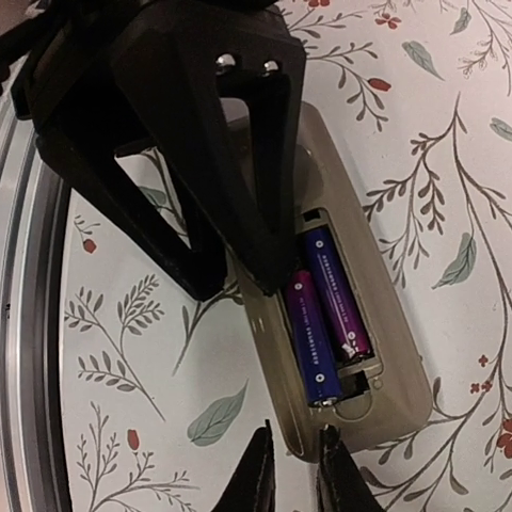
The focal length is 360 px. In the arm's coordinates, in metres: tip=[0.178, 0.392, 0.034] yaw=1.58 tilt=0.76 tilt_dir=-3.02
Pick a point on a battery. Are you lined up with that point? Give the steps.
Battery: at (310, 340)
Spot straight below the gripper: (302, 425)
Offset right in the picture ≈ 0.005 m
Offset up in the picture ≈ 0.029 m
Picture right, in the arm's axes = (cos(yaw), sin(yaw)) = (cos(1.58), sin(1.58)) = (-0.009, 1.000)
Picture up, in the arm's axes = (-sin(yaw), cos(yaw)) = (-1.000, -0.009)
Move = offset right × picture right + offset up × picture up = 0.005 × (-0.009, 1.000) + 0.029 × (-1.000, -0.009) = (-0.029, 0.005) m
Target = tip + move = (0.178, 0.392) + (-0.029, 0.005) = (0.149, 0.397) m
Distance to move = √((-0.029)² + 0.005²) = 0.029 m
Lined up (within 0.02 m)? 0.029 ≥ 0.02, so no
